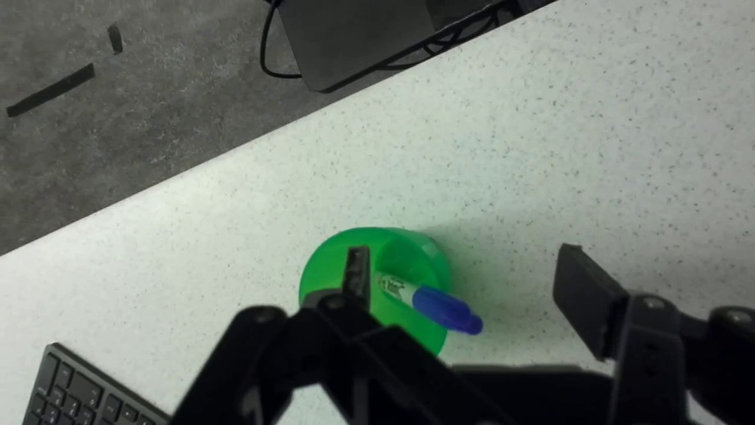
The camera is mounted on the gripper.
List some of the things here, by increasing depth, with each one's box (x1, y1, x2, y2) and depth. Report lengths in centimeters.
- blue marker: [376, 273, 483, 335], 17.4 cm
- green cup: [299, 227, 452, 355], 22.1 cm
- black keyboard: [22, 343, 170, 425], 40.5 cm
- black tape strip: [107, 24, 123, 55], 157.3 cm
- black tape strip: [6, 63, 95, 117], 163.5 cm

